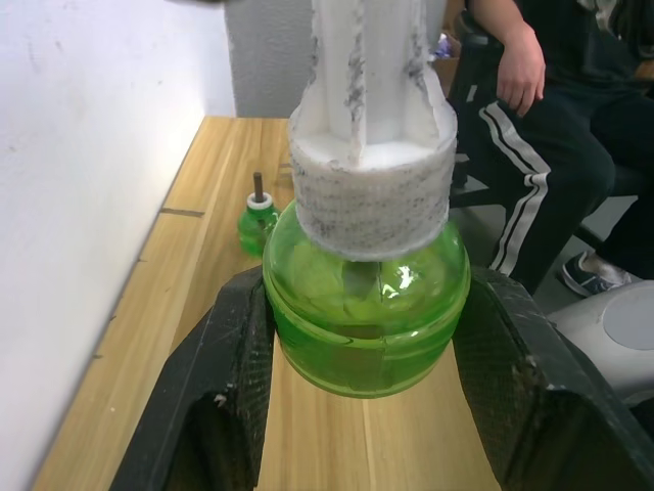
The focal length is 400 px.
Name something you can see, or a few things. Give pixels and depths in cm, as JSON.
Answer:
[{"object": "green liquid bottle", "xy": [363, 327], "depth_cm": 7.1}, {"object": "tall white ribbed cap", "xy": [368, 153], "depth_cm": 5.6}, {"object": "seated person", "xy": [531, 102], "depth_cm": 82.5}]

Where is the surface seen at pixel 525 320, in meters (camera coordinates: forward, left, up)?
(0.067, -0.034, -0.013)

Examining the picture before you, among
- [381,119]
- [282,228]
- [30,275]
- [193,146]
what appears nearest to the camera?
[381,119]

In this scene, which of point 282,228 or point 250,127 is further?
point 250,127

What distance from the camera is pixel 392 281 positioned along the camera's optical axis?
68 millimetres

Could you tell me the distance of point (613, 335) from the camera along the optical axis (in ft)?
0.986

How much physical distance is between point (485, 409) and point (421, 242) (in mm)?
35

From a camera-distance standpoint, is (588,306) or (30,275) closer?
(30,275)

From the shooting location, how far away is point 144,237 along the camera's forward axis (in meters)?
0.378

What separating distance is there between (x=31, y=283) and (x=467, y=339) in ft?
0.804

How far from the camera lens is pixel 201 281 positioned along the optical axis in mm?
346

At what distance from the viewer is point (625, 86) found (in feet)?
2.954

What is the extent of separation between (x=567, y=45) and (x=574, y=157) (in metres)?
0.269

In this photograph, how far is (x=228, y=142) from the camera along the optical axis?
20.53 inches

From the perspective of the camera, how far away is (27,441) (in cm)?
23.4

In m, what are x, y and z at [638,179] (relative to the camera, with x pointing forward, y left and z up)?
(0.916, -0.732, 0.145)

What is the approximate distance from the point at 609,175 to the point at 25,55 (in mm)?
967

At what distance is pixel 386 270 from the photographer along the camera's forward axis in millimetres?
67
